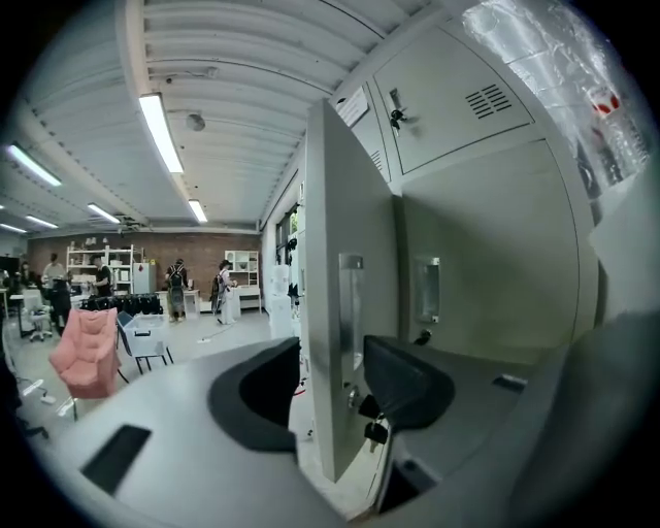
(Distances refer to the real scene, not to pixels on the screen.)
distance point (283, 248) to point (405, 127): 3.70 m
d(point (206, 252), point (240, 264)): 1.07 m
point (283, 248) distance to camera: 3.71 m
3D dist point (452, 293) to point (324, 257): 0.22 m
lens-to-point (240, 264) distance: 4.08 m
